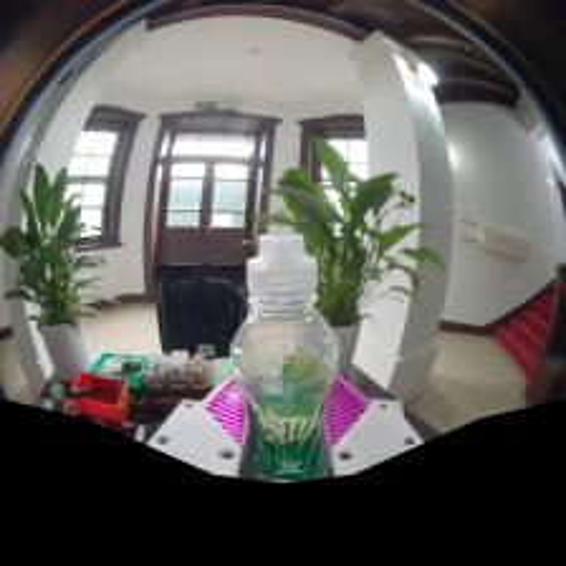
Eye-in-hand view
Question: Estimate the camera's range to the spot at column 299, row 142.
Answer: Roughly 306 cm.

Question: From this vantage point, how far off is the dark door near column 208, row 190?
Answer: Roughly 320 cm.

Question: Compute the norm of the vector from the spot at column 238, row 130 to the spot at column 448, row 337.
Answer: Roughly 446 cm.

Question: white pillar visible?
Answer: Yep.

